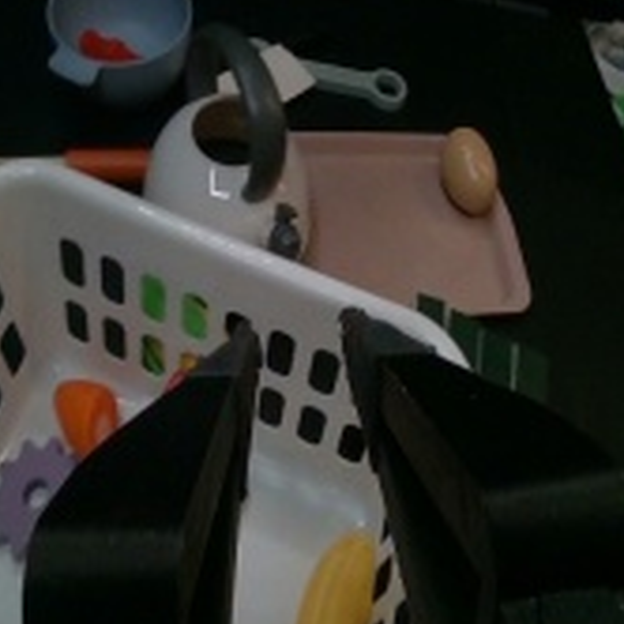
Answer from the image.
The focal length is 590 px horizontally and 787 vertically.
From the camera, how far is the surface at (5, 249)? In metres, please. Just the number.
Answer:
0.323
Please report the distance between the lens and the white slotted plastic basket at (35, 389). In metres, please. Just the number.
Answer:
0.374
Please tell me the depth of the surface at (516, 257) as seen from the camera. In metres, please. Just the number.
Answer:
0.486
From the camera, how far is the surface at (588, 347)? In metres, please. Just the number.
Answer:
0.478
